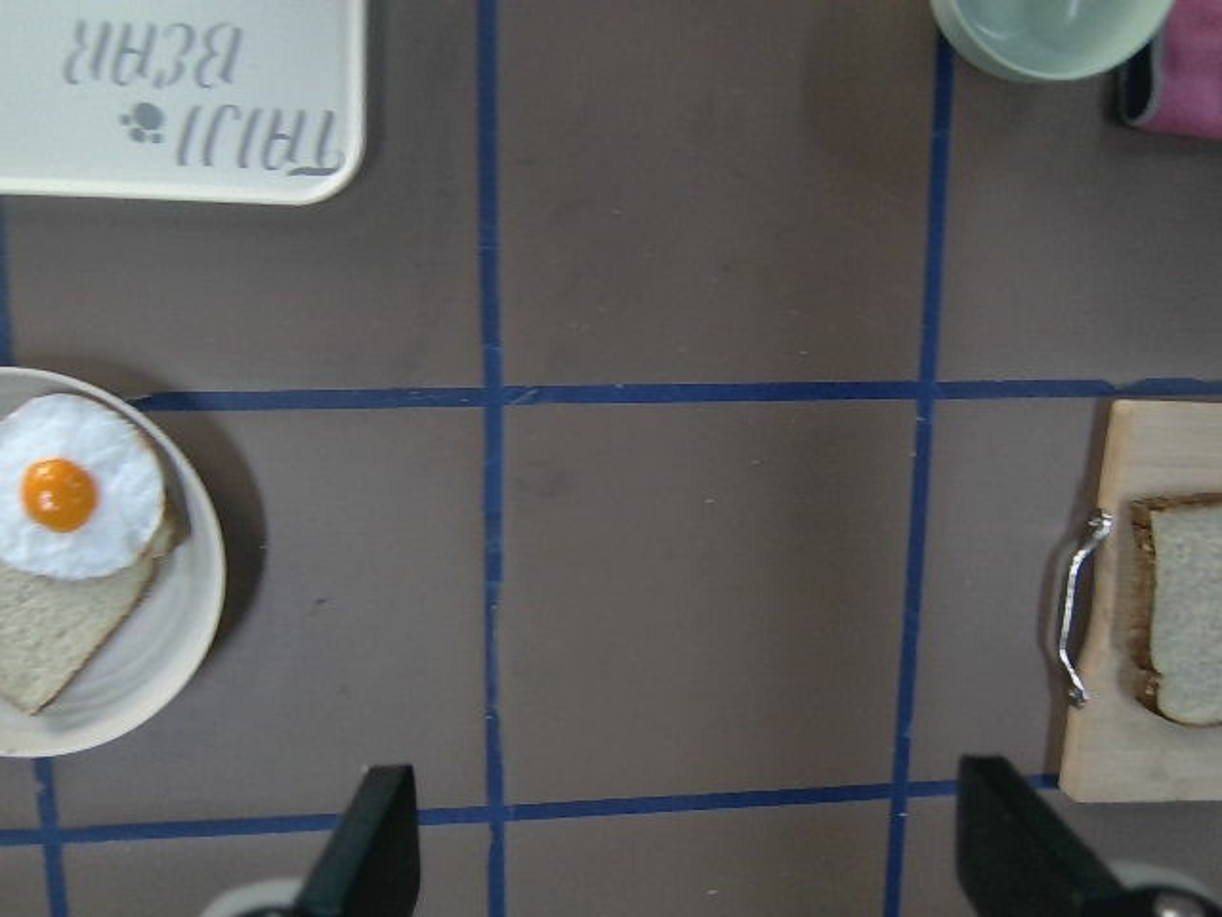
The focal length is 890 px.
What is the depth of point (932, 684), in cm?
51.7
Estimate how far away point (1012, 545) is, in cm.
50.7
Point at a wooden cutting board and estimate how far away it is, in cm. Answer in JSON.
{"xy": [1127, 755], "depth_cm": 52.2}
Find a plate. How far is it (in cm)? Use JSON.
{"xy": [149, 658], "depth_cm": 46.7}
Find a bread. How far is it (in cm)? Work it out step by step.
Position in the image: (1177, 629)
Edge pixels: (1177, 497), (1177, 721)
Size in pixels = 721 − 497 = 224 px
True size ≈ 13.0 cm
Depth = focal length × true size ÷ size in pixels = 890 × 13.0 ÷ 224 = 51.7 cm
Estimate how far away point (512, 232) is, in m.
0.458
